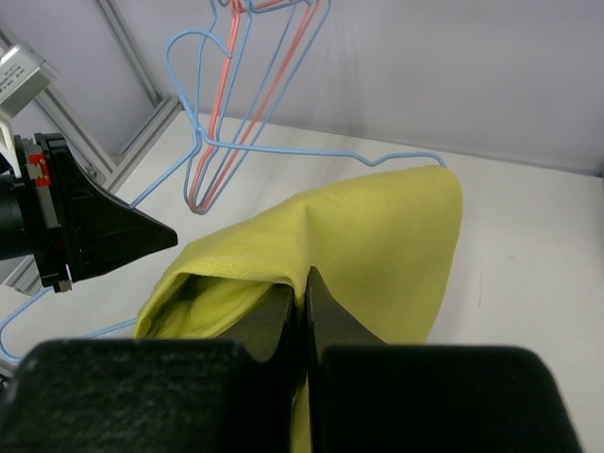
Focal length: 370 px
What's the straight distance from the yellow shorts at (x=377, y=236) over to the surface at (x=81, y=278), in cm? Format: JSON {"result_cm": 21.8}
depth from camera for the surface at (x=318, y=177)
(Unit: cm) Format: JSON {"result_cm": 79.8}
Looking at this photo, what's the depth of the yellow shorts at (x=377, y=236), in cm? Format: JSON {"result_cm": 19.4}
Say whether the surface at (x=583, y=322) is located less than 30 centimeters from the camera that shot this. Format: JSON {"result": false}
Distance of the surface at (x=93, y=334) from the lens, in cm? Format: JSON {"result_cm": 64.5}
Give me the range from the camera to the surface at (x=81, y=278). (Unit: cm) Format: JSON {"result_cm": 26.8}
